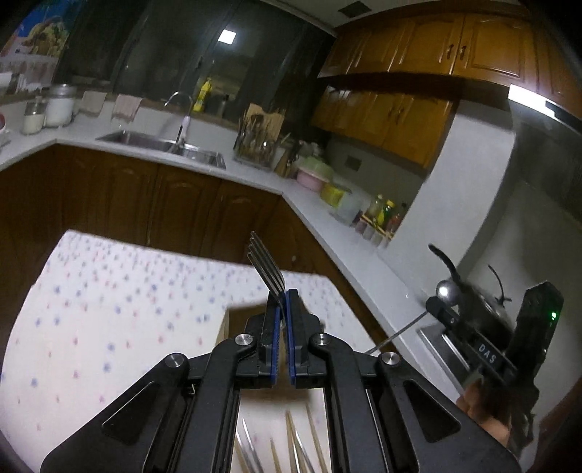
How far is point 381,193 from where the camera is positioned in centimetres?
129.5

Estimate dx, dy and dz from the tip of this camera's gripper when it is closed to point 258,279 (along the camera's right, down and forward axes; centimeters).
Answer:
(-5.5, 6.8, 43.1)

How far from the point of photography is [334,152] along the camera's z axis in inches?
71.08

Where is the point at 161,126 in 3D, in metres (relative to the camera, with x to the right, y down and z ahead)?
(-0.841, -0.796, 1.287)

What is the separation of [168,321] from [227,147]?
144.5 centimetres

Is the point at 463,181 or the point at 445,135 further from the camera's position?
the point at 445,135

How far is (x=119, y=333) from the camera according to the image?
0.269 meters

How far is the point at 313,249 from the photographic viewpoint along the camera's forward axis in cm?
91.7

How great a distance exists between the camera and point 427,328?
546 millimetres

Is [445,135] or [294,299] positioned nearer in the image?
[294,299]

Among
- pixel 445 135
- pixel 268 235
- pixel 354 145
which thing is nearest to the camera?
pixel 445 135

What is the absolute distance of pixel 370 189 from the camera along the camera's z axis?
139.4 centimetres

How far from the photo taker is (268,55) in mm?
1367

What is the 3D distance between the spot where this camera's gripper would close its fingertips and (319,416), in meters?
0.314

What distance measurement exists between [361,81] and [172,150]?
4.150ft

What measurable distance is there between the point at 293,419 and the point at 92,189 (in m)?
1.332

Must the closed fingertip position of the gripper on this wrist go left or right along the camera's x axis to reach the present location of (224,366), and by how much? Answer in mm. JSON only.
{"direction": "left", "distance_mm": 18}

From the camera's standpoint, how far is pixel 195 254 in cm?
132.0

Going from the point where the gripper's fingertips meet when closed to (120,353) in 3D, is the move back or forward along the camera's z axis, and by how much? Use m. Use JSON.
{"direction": "forward", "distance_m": 0.114}

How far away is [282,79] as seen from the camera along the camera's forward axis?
150.6 cm

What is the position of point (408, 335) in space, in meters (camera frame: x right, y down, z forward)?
(0.352, 0.264, 0.505)

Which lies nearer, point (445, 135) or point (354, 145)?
point (445, 135)

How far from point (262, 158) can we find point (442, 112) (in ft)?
3.836

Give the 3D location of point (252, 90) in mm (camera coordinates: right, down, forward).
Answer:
(-223, -1176, 1488)

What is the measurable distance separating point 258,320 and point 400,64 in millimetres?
1277

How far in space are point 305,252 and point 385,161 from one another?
2.909 ft

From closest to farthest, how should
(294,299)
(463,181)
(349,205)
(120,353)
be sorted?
(294,299), (120,353), (463,181), (349,205)
